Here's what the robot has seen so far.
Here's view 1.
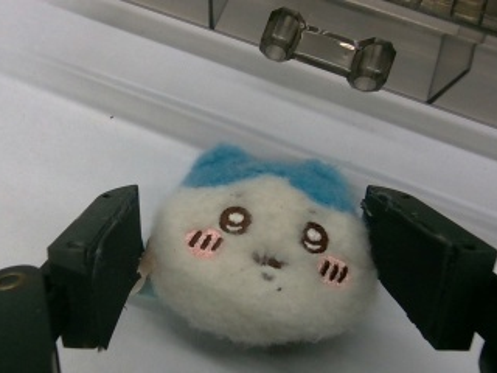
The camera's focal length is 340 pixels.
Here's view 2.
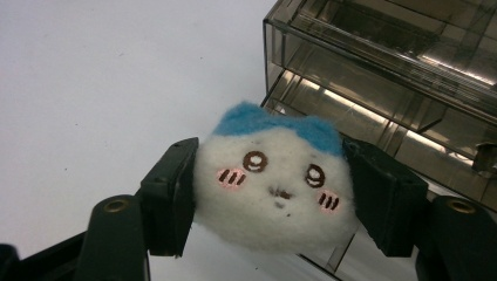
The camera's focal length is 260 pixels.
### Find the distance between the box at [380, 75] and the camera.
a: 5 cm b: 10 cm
b

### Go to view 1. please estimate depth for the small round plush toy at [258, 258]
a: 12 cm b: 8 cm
b

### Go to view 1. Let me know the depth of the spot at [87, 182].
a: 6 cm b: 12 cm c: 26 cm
b

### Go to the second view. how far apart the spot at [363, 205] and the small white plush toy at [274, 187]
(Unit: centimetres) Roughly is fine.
3 cm

